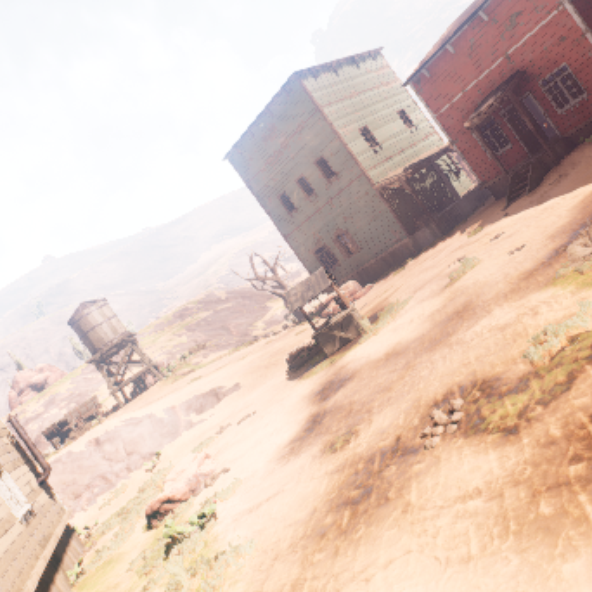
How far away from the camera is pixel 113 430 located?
23490 millimetres

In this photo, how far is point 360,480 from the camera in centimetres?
711

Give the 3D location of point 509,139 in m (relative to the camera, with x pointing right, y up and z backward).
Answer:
(9.39, 6.87, -22.74)

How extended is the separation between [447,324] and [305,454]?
3.74 m

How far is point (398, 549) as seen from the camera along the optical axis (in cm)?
515

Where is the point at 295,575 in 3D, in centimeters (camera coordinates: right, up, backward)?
(4, -288, -613)

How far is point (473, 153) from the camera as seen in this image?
2452cm

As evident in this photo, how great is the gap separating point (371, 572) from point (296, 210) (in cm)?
2791

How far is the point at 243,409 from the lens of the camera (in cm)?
1923

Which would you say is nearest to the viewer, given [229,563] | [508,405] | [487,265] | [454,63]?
[508,405]

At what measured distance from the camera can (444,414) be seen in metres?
6.96

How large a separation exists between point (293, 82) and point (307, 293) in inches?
599

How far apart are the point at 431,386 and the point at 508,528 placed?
4.18m

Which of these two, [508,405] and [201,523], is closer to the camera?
[508,405]

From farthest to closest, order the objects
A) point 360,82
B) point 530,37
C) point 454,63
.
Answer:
1. point 360,82
2. point 454,63
3. point 530,37

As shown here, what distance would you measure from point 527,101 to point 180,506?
87.4 ft

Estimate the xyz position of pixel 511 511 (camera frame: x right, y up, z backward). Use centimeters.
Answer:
(174, -170, -445)

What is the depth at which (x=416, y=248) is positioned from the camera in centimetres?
2775

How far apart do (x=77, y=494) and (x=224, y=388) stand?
6.18 meters

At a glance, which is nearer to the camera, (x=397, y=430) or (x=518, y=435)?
(x=518, y=435)

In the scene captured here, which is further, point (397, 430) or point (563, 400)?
point (397, 430)

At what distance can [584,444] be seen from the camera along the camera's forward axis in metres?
4.52

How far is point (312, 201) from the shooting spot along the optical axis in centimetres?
3088
